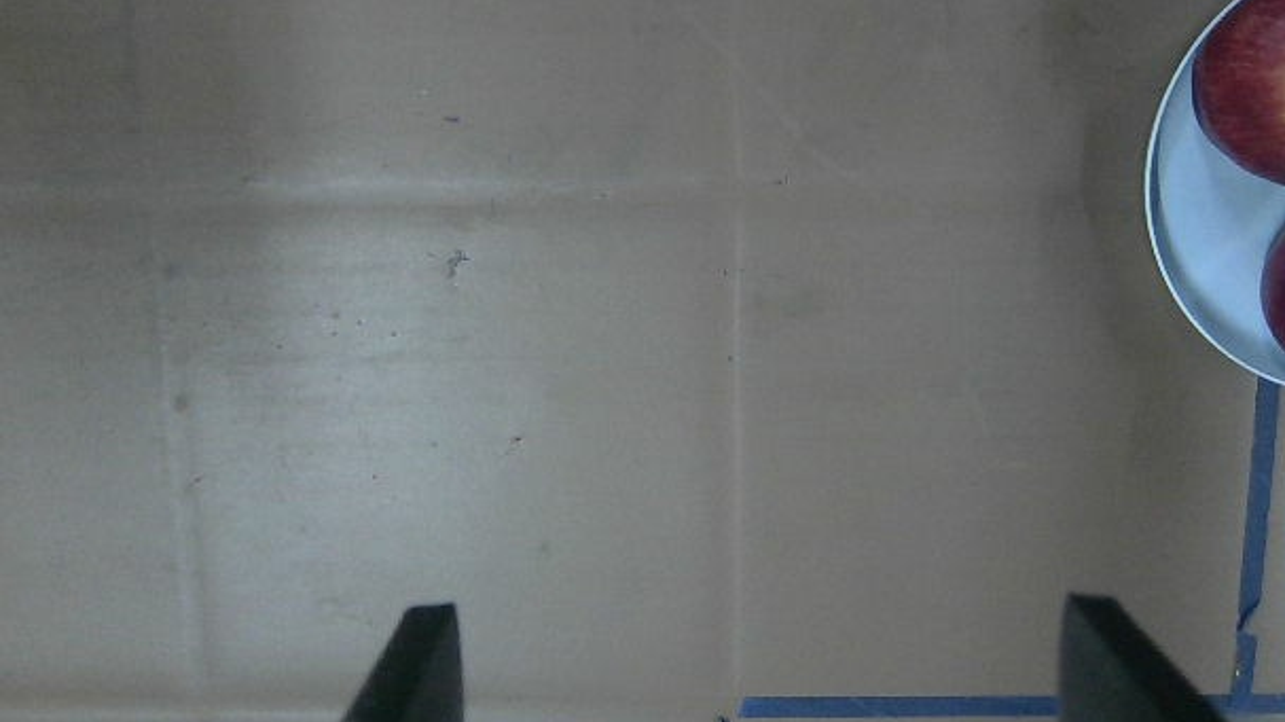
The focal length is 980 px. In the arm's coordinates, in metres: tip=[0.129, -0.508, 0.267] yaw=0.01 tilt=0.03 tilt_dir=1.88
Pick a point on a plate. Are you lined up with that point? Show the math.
Plate: pixel (1216, 217)
Where the gripper would land: (719, 356)
Gap right in the picture ≈ 0.207 m
Gap up in the picture ≈ 0.056 m
Picture right, in the arm's axes = (cos(yaw), sin(yaw)) = (cos(0.01), sin(0.01)) = (1.000, 0.010)
Picture up, in the arm's axes = (-sin(yaw), cos(yaw)) = (-0.010, 1.000)
Move = gap right × picture right + gap up × picture up = 0.207 × (1.000, 0.010) + 0.056 × (-0.010, 1.000) = (0.206, 0.058) m
Goal = tip + move = (0.129, -0.508) + (0.206, 0.058) = (0.335, -0.450) m
Distance to move = √(0.206² + 0.058²) = 0.214 m
Lined up (within 0.02 m)? 0.214 ≥ 0.02, so no
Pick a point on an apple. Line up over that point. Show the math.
Apple: pixel (1273, 73)
Where the gripper would land: (719, 356)
Gap right in the picture ≈ 0.193 m
Gap up in the picture ≈ 0.108 m
Picture right, in the arm's axes = (cos(yaw), sin(yaw)) = (cos(0.01), sin(0.01)) = (1.000, 0.010)
Picture up, in the arm's axes = (-sin(yaw), cos(yaw)) = (-0.010, 1.000)
Move = gap right × picture right + gap up × picture up = 0.193 × (1.000, 0.010) + 0.108 × (-0.010, 1.000) = (0.192, 0.110) m
Goal = tip + move = (0.129, -0.508) + (0.192, 0.110) = (0.321, -0.398) m
Distance to move = √(0.192² + 0.110²) = 0.221 m
Lined up before moving (within 0.02 m)? 0.221 ≥ 0.02, so no
